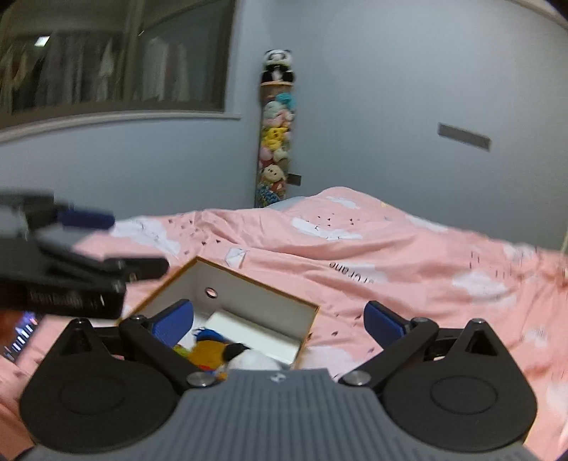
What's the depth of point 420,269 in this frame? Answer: 0.60 m
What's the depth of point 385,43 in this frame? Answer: 1.52 m
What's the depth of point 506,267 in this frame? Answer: 0.62 m
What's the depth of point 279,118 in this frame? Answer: 1.98 m
